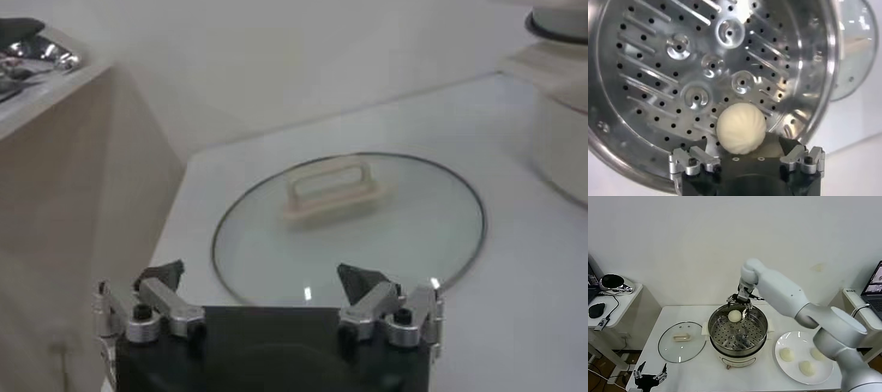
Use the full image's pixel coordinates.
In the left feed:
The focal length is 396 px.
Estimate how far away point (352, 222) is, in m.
0.423
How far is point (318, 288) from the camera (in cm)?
35.9
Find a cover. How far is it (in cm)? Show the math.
Location: (353, 227)
Endpoints: (210, 255), (481, 203)
Apparent size = √((481 − 210)² + (255 − 203)²) = 276 px
Physical size ≈ 28.7 cm
Distance from the camera = focal length × physical size ÷ apparent size = 396 × 28.7 ÷ 276 = 41.2 cm
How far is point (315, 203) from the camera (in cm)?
41.6
